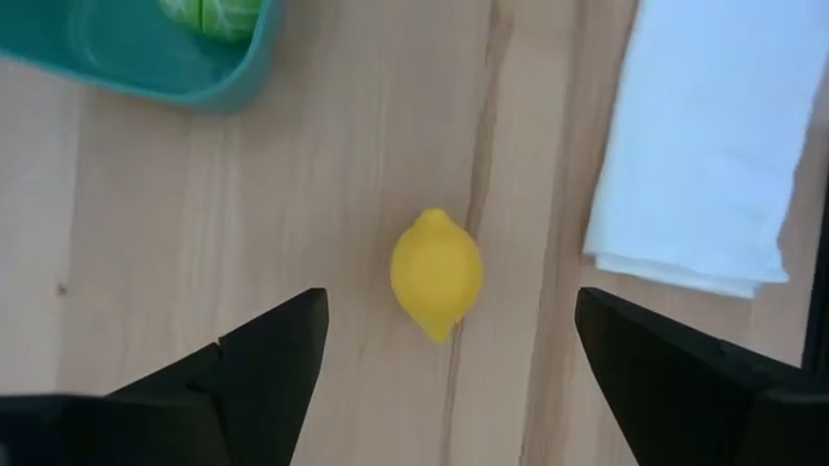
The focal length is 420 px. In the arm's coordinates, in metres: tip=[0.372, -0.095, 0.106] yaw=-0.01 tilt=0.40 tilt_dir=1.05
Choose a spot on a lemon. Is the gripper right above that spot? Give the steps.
Lemon: at (435, 273)
Spot straight below the gripper: (406, 279)
Offset right in the picture ≈ 0.011 m
Offset up in the picture ≈ 0.003 m
Picture right, in the arm's axes = (cos(yaw), sin(yaw)) = (cos(-0.01), sin(-0.01)) = (1.000, -0.010)
Picture up, in the arm's axes = (-sin(yaw), cos(yaw)) = (0.010, 1.000)
Move = offset right × picture right + offset up × picture up = 0.011 × (1.000, -0.010) + 0.003 × (0.010, 1.000) = (0.011, 0.003) m
Goal = tip + move = (0.372, -0.095) + (0.011, 0.003) = (0.383, -0.092) m
Distance to move = √(0.011² + 0.003²) = 0.011 m
Lined up (within 0.02 m)? 0.011 < 0.02, so yes
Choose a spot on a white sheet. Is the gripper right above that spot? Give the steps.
White sheet: at (706, 143)
Spot straight below the gripper: (406, 279)
Offset right in the picture ≈ 0.174 m
Offset up in the picture ≈ 0.072 m
Picture right, in the arm's axes = (cos(yaw), sin(yaw)) = (cos(-0.01), sin(-0.01)) = (1.000, -0.010)
Picture up, in the arm's axes = (-sin(yaw), cos(yaw)) = (0.010, 1.000)
Move = offset right × picture right + offset up × picture up = 0.174 × (1.000, -0.010) + 0.072 × (0.010, 1.000) = (0.175, 0.070) m
Goal = tip + move = (0.372, -0.095) + (0.175, 0.070) = (0.547, -0.025) m
Distance to move = √(0.175² + 0.070²) = 0.188 m
Lined up (within 0.02 m)? 0.188 ≥ 0.02, so no
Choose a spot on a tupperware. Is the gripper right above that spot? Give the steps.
Tupperware: at (143, 58)
Spot straight below the gripper: (406, 279)
Offset right in the picture ≈ -0.118 m
Offset up in the picture ≈ 0.101 m
Picture right, in the arm's axes = (cos(yaw), sin(yaw)) = (cos(-0.01), sin(-0.01)) = (1.000, -0.010)
Picture up, in the arm's axes = (-sin(yaw), cos(yaw)) = (0.010, 1.000)
Move = offset right × picture right + offset up × picture up = -0.118 × (1.000, -0.010) + 0.101 × (0.010, 1.000) = (-0.117, 0.102) m
Goal = tip + move = (0.372, -0.095) + (-0.117, 0.102) = (0.255, 0.007) m
Distance to move = √((-0.117)² + 0.102²) = 0.155 m
Lined up (within 0.02 m)? 0.155 ≥ 0.02, so no
